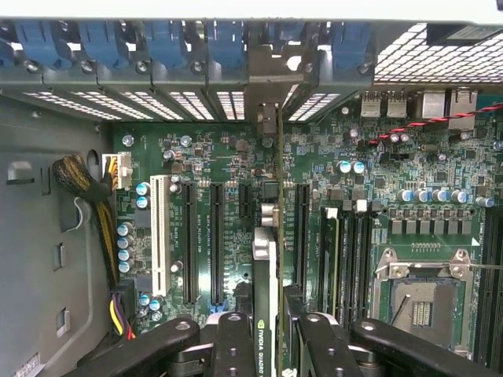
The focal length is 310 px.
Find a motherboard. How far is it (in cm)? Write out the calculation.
Position in the image: (385, 221)
Edge pixels: (116, 206), (484, 234)
Size in pixels = √((484 - 116)² + (234 - 206)²) = 369 px
Actual size ≈ 27.7 cm
Distance = focal length × actual size / size in pixels = 310 × 27.7 / 369 = 23.3 cm
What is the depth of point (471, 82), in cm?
18.5
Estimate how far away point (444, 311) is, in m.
0.236
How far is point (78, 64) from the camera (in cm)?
11.1
